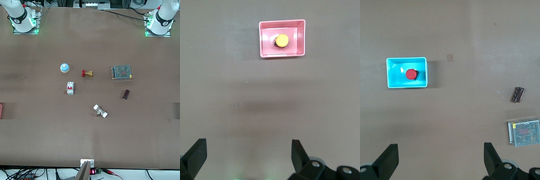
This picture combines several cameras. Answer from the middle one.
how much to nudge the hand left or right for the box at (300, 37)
0.151m right, roughly.
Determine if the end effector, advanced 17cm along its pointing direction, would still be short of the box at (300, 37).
yes
